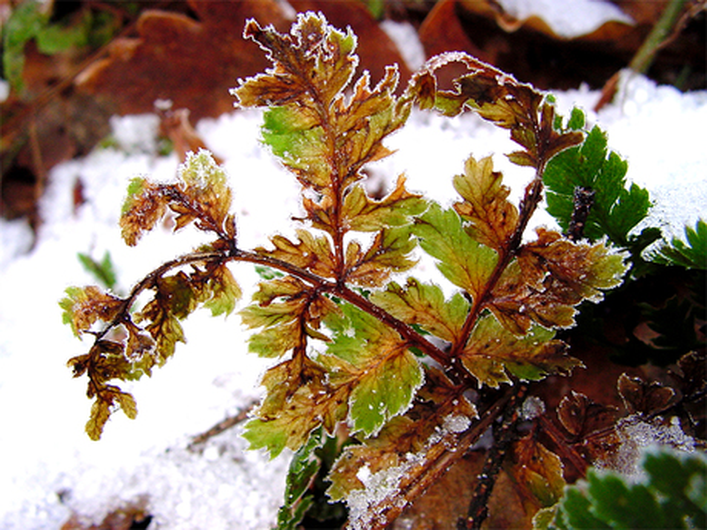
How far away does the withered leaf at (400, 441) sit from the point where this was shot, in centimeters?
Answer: About 16.9 centimeters
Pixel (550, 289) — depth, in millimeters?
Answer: About 158 millimeters
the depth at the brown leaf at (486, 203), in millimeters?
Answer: About 157 millimeters
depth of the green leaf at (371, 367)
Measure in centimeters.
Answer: About 16.6 centimeters
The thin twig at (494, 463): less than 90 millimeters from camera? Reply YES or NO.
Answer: NO
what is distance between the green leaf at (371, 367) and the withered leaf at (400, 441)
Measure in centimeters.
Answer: About 2.1 centimeters
